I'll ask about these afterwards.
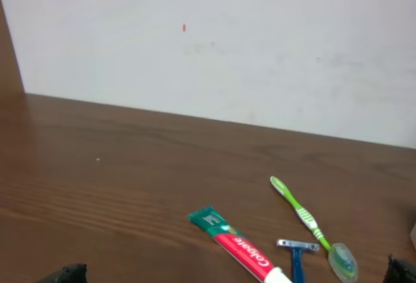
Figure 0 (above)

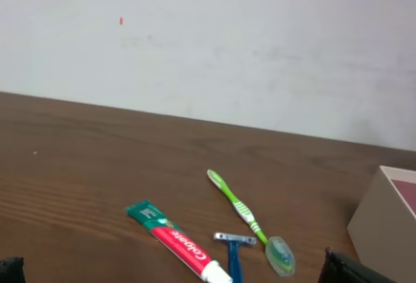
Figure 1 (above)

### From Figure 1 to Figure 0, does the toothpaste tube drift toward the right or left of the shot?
right

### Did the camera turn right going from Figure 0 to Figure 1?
yes

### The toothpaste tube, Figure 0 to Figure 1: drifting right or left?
left

